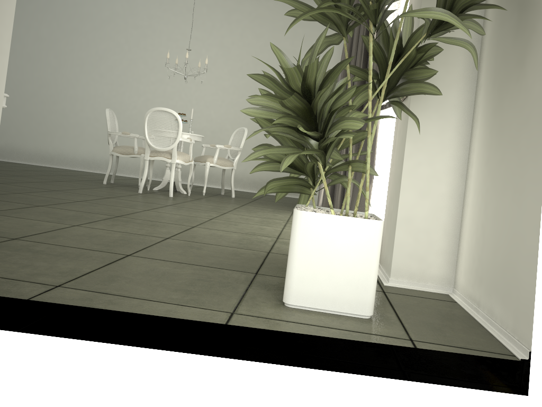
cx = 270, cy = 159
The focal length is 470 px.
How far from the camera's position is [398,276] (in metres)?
2.27

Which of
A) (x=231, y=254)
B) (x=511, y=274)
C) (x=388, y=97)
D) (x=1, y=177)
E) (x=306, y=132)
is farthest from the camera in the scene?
(x=1, y=177)

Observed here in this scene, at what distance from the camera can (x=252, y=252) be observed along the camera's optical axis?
8.80 feet

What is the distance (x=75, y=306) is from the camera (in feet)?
5.66

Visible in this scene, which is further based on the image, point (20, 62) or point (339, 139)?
point (20, 62)

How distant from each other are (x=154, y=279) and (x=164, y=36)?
790 centimetres

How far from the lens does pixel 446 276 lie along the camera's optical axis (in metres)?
2.25

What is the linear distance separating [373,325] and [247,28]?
795cm

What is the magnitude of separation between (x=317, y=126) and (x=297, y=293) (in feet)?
1.98

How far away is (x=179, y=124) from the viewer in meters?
5.63

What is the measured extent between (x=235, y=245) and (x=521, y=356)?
1730mm

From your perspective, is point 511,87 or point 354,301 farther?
point 511,87

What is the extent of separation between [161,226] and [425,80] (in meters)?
2.07

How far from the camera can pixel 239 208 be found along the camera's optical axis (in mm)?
5330

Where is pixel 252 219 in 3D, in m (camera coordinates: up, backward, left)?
(-0.56, -4.37, 0.18)

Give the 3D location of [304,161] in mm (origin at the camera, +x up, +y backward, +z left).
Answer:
(-9, -2003, -142)

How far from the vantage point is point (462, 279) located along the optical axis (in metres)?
2.13

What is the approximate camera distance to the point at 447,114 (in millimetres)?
2268

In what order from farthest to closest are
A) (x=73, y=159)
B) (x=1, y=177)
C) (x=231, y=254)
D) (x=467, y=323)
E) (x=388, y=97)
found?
(x=73, y=159) → (x=1, y=177) → (x=231, y=254) → (x=388, y=97) → (x=467, y=323)

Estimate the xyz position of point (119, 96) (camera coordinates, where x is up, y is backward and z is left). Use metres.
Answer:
(1.22, -9.10, 2.95)

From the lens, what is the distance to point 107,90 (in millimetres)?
9128

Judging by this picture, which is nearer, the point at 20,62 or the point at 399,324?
the point at 399,324

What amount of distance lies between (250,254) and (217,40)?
699 centimetres
